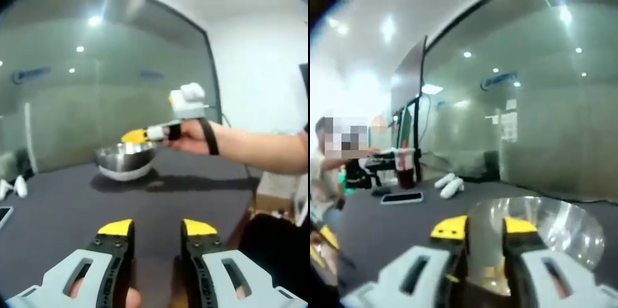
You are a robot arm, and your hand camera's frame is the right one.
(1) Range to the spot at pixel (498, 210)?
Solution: That's 20.7 cm.
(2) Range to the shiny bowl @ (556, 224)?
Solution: That's 15.1 cm.
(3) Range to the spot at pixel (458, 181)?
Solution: That's 52.2 cm.
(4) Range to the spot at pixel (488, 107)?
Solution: That's 69.0 cm.
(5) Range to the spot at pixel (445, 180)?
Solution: That's 59.6 cm.
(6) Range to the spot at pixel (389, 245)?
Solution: That's 20.0 cm.
